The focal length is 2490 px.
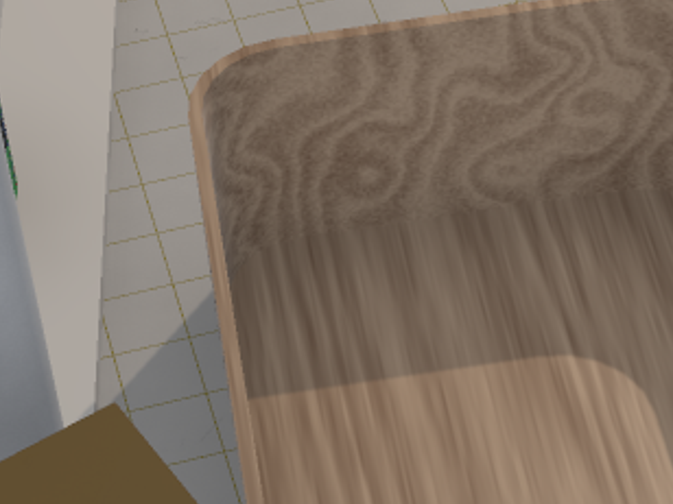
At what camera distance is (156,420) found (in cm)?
71.1

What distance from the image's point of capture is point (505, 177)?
0.75 meters

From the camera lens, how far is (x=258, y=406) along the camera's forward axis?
2.324 ft

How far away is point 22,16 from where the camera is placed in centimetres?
83.3

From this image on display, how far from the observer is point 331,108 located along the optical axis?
72.0 centimetres

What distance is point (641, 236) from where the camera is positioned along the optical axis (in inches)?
29.40
